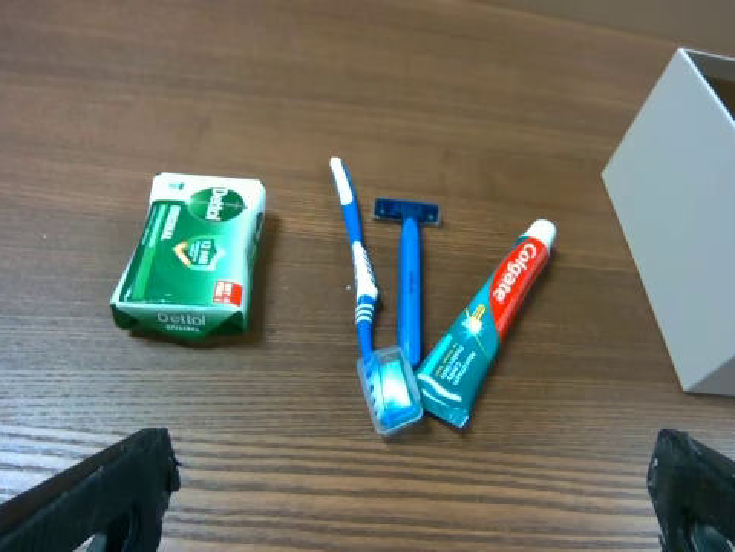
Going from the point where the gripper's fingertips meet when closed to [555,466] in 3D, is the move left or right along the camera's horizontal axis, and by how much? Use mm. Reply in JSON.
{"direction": "right", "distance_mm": 78}

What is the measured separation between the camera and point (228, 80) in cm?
37.9

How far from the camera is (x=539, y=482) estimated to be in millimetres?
215

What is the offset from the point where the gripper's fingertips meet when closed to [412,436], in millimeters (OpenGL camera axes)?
(12, -38, -128)

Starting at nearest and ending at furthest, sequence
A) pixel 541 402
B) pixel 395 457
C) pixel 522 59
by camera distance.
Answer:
pixel 395 457 < pixel 541 402 < pixel 522 59

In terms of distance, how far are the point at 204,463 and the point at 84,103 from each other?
259 millimetres

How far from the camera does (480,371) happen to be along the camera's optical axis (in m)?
0.235

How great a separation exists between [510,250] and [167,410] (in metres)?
0.207

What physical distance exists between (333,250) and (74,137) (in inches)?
6.95

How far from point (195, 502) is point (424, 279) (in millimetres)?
154

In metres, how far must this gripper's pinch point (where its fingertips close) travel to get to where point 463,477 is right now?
0.135

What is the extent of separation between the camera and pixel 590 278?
0.973ft

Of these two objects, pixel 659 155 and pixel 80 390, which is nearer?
pixel 80 390

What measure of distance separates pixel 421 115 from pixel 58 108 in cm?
24.4

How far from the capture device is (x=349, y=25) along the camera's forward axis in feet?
1.506

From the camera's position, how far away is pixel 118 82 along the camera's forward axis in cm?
36.1

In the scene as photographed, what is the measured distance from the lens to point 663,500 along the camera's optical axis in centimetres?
8.5

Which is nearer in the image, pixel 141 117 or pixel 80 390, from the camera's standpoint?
pixel 80 390

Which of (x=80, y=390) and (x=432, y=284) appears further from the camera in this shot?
(x=432, y=284)

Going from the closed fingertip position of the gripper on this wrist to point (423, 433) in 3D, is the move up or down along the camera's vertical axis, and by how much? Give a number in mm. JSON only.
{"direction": "down", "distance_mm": 37}

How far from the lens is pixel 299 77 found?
0.393 meters

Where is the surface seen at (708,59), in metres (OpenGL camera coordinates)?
(0.202, 0.129, -0.274)

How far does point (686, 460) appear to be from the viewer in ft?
0.256

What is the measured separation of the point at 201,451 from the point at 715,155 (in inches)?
11.11

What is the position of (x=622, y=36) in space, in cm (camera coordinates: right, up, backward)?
(28.9, 27.2, -53.5)

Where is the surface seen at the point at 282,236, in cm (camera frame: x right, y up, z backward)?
(-4.7, 2.2, -28.8)

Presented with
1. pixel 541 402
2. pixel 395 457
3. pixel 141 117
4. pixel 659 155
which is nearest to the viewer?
pixel 395 457
